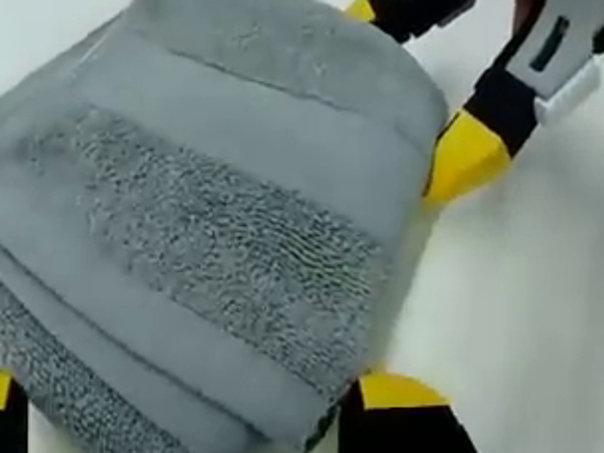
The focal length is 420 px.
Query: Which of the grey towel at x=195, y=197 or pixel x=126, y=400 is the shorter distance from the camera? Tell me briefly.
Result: Pixel x=126, y=400 sits closer.
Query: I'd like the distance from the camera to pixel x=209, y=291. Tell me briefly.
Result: Close to 11.9 cm.
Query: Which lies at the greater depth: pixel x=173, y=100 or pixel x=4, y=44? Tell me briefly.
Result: Pixel x=4, y=44 is the farther one.
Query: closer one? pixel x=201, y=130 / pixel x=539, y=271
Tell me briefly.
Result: That would be pixel x=201, y=130.
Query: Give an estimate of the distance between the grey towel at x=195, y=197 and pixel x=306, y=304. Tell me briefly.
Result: It's about 4.9 cm.
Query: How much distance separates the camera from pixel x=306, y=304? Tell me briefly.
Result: I'd say 12.2 cm.
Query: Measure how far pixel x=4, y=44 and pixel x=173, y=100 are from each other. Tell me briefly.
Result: They're about 18.1 cm apart.
